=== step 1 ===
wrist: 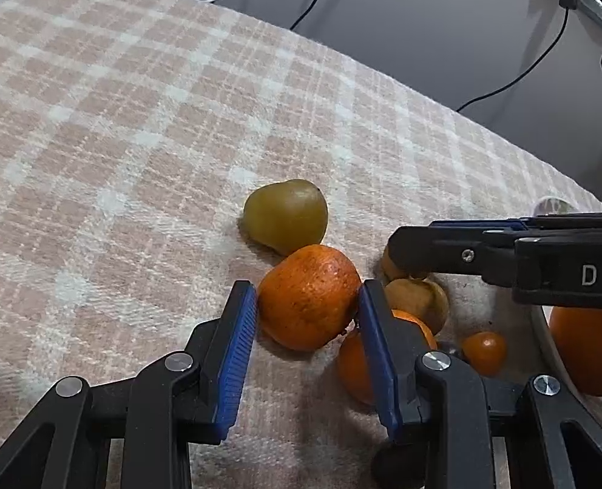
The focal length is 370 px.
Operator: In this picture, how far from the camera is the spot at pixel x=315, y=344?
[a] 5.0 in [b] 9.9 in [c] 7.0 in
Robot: a
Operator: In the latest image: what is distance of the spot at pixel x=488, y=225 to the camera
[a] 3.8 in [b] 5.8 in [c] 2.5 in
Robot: b
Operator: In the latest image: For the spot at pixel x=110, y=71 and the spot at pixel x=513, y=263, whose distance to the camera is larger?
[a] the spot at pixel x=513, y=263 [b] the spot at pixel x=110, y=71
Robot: b
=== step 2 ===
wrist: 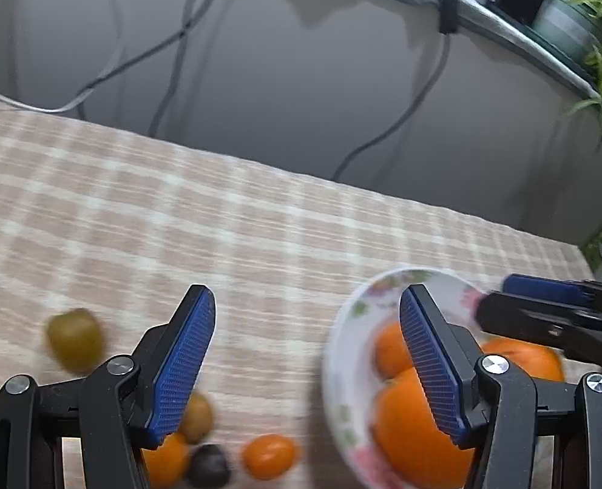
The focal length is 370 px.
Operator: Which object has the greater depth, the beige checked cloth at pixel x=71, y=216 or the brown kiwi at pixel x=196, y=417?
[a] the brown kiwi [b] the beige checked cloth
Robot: b
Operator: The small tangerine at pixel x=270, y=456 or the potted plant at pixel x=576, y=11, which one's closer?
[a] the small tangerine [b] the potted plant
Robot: a
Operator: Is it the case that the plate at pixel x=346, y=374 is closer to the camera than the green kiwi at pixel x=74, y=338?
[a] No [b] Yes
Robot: a
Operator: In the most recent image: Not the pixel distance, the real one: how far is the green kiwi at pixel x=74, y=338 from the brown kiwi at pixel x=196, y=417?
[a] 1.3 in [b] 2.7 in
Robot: b
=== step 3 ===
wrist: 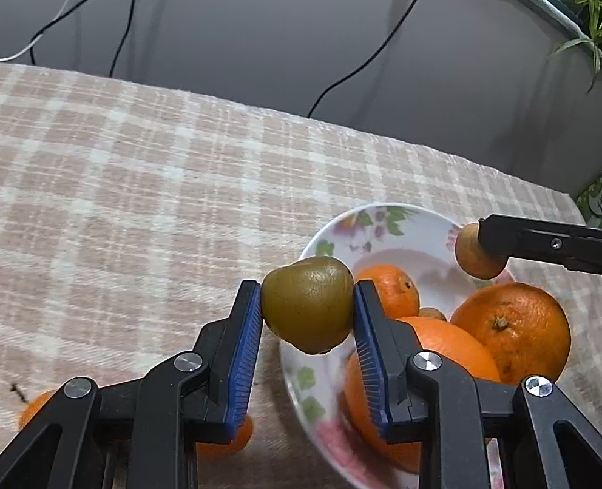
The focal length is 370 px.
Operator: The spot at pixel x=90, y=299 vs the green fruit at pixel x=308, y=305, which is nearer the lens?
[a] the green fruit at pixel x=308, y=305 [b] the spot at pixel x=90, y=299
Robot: a
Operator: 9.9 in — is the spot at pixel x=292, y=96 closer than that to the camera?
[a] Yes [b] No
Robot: b
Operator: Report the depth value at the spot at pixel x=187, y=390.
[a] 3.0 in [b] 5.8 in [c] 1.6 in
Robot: a
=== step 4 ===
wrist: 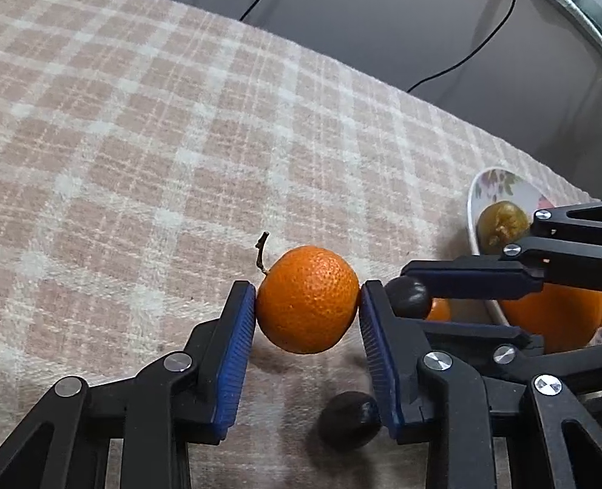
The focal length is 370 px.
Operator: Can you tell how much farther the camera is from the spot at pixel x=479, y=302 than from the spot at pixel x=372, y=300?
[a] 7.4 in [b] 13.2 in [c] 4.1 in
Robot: c
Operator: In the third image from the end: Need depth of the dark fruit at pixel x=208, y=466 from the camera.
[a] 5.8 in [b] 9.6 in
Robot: a
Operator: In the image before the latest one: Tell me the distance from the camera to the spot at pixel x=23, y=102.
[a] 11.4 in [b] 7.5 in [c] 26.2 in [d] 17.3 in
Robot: b
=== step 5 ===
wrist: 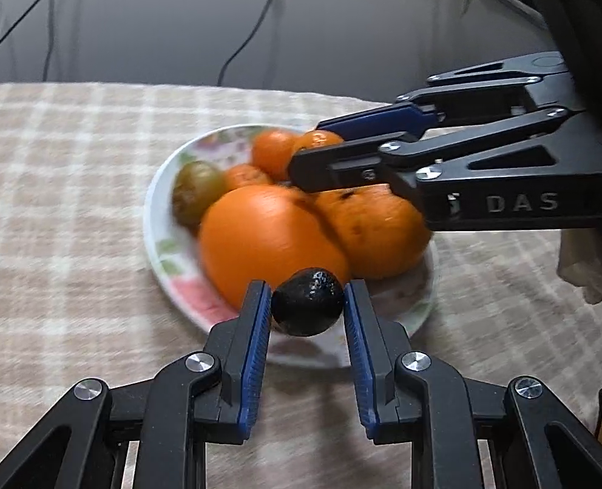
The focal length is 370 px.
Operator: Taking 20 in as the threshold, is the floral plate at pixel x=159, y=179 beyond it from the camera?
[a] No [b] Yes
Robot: a
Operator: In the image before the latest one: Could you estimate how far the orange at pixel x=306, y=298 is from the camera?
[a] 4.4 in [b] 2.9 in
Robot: a
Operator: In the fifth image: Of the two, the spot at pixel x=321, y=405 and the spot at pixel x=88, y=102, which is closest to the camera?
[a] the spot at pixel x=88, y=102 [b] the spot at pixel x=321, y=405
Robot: b
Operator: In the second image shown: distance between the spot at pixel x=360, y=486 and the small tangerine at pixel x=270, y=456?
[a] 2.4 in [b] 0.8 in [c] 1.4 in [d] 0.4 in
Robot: a
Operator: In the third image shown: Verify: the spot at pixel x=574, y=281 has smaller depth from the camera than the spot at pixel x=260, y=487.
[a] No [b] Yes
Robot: a
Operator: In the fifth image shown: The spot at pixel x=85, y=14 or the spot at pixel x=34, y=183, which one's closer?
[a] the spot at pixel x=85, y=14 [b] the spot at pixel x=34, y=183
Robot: b
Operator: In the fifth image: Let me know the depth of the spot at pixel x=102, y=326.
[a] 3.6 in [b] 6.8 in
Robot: b
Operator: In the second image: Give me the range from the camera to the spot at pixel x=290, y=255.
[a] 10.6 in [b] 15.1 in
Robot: a
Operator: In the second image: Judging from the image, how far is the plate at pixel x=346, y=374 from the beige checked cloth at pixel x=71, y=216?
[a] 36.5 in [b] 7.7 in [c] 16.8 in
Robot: b
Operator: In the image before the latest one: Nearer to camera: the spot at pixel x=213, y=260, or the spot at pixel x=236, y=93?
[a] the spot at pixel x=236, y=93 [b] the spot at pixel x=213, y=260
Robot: b
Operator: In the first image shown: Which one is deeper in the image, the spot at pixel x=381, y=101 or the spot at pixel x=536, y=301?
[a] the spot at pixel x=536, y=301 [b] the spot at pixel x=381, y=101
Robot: b
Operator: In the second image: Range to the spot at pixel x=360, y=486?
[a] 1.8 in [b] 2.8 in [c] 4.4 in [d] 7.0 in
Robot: d
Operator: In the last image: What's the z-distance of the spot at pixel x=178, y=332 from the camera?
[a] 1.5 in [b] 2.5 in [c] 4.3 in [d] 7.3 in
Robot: d
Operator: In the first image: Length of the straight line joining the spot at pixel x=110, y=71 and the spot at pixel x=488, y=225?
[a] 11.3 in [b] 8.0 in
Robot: b
